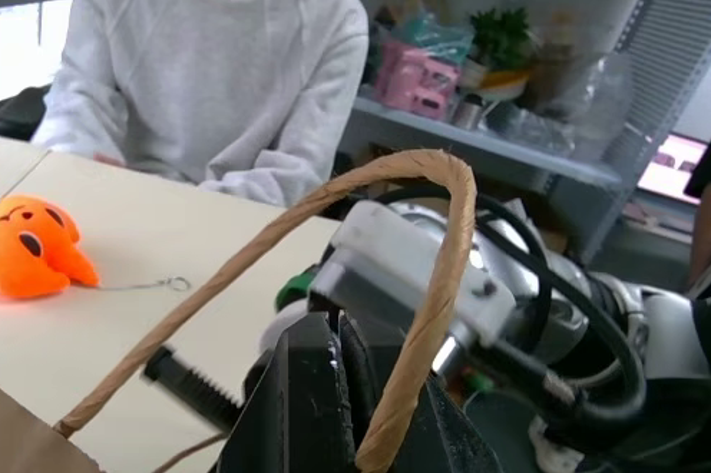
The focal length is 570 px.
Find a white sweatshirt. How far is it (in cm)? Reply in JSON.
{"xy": [211, 80], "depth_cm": 83.2}
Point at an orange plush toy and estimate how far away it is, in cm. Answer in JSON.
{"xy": [26, 255], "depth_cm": 41.6}
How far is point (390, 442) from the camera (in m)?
0.062
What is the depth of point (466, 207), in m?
0.072
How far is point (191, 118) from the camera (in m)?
0.865
